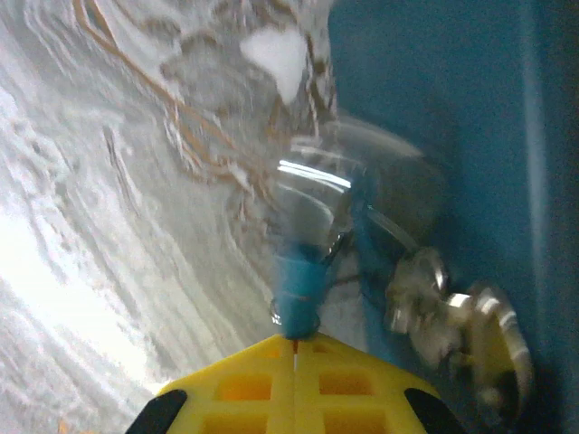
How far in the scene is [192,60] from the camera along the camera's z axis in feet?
0.330

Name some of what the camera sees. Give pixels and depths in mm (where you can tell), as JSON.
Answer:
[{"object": "padlock", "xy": [452, 318]}, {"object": "key", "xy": [297, 282], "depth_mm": 88}]

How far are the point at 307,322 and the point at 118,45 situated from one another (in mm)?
90

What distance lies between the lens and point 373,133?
3.99 inches

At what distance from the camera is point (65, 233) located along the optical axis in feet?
0.325

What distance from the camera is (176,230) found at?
10.4cm

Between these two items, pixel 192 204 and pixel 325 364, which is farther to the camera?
pixel 192 204

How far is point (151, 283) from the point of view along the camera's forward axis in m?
0.104

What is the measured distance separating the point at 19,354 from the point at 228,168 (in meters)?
0.080

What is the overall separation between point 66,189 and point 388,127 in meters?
0.091

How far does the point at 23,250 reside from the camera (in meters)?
0.097

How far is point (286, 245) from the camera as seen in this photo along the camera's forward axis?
0.360ft

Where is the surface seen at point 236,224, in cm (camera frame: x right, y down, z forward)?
(-1.6, 0.2, 10.7)

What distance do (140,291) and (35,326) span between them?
0.099 ft

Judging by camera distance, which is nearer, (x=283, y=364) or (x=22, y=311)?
(x=283, y=364)

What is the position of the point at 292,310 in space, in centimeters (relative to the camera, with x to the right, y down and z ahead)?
(0.0, 2.3, 8.8)

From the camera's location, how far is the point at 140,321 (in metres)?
0.105
